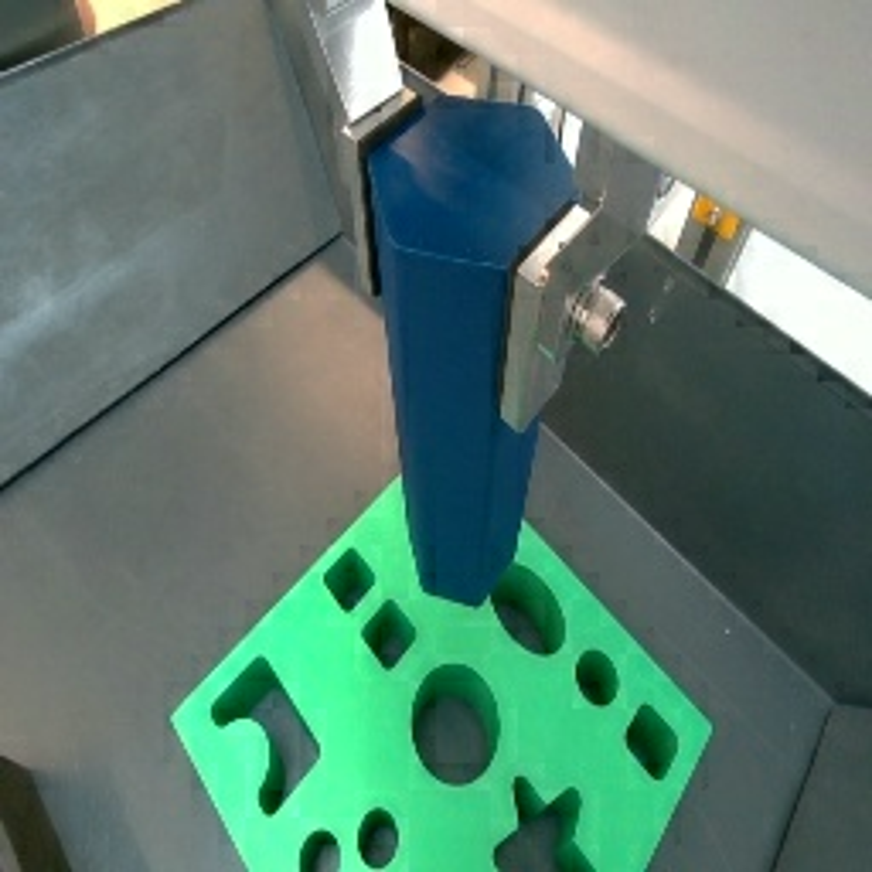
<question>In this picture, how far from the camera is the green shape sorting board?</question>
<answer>about 31.5 centimetres</answer>
